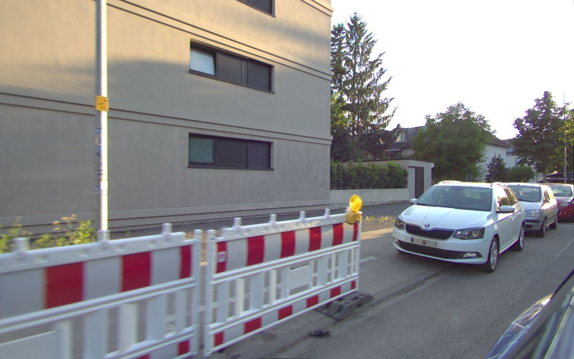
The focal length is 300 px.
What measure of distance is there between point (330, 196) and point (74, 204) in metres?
9.64

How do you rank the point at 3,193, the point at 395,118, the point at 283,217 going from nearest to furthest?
the point at 3,193 → the point at 283,217 → the point at 395,118

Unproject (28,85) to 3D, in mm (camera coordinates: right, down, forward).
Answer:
(-5892, -2013, 6859)

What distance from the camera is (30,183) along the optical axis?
6.90 meters

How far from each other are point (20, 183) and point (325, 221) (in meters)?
8.33

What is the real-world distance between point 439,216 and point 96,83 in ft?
19.2

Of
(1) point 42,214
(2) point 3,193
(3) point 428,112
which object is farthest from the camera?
(3) point 428,112

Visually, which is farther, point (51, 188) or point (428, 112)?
point (428, 112)

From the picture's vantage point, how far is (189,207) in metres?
9.28

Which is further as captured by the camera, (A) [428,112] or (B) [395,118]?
(B) [395,118]

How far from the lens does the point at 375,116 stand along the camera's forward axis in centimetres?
3835

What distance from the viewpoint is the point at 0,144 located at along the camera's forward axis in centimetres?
655

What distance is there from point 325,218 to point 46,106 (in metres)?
8.73

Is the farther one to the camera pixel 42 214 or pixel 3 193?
pixel 42 214

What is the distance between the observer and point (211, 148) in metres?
10.1

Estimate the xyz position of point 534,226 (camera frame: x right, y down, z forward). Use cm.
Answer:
(690, 134, 813)

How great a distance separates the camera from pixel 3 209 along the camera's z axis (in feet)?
21.6

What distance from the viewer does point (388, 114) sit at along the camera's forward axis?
114 ft

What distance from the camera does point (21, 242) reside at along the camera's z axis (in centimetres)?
671

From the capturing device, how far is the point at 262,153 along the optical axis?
37.4ft

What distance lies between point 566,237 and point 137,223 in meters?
11.8

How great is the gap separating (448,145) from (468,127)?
8.48 ft

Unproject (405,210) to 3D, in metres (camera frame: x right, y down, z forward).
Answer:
(2.44, 0.66, 5.92)
